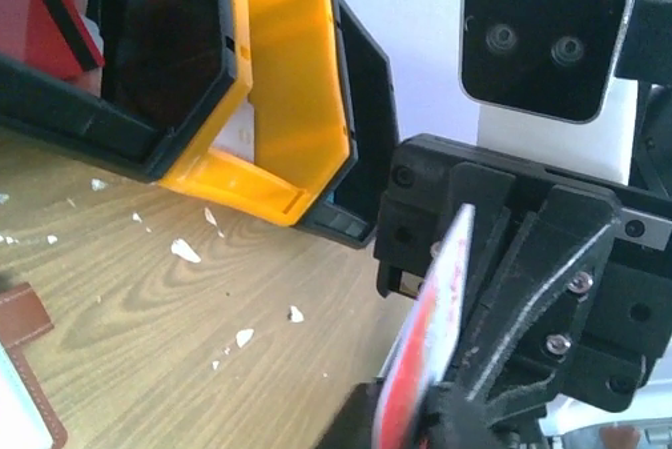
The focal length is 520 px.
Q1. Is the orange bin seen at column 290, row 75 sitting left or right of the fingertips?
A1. left

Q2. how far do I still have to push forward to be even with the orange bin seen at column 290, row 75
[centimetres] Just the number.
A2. 31.3

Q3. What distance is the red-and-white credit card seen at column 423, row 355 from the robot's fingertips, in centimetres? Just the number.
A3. 2.1

